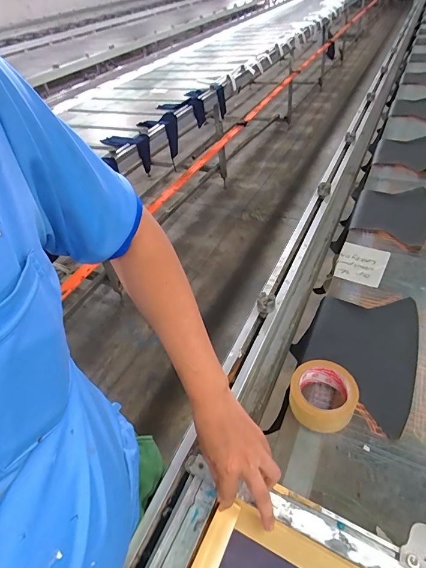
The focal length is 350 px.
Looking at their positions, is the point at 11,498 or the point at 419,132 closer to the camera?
the point at 11,498

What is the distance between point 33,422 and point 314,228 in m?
0.810

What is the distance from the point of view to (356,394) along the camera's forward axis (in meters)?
0.548

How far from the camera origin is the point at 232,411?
17.56 inches

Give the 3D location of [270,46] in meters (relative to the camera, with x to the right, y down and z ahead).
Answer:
(0.369, -1.528, 2.228)

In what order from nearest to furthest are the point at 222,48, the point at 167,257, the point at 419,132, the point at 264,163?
the point at 167,257
the point at 419,132
the point at 222,48
the point at 264,163

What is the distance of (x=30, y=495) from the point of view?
22.7 cm

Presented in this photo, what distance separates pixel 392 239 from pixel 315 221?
0.192 metres

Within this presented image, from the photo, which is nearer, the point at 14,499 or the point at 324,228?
the point at 14,499

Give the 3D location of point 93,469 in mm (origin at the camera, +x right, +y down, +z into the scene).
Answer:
(-98, 153, 285)

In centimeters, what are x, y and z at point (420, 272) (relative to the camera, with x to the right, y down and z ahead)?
(46.6, -2.6, 77.8)

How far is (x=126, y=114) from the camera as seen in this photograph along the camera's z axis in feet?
6.209

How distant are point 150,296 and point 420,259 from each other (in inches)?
26.97

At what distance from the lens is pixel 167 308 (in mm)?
422

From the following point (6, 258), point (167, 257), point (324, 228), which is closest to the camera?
point (6, 258)

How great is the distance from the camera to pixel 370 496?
47.7 cm

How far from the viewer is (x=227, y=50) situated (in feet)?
7.646

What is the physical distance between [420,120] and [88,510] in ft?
5.297

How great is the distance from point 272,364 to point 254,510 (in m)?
0.254

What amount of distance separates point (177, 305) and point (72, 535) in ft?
0.794

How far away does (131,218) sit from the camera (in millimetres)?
369

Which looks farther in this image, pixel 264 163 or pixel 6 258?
pixel 264 163

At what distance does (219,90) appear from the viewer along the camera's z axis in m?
1.814
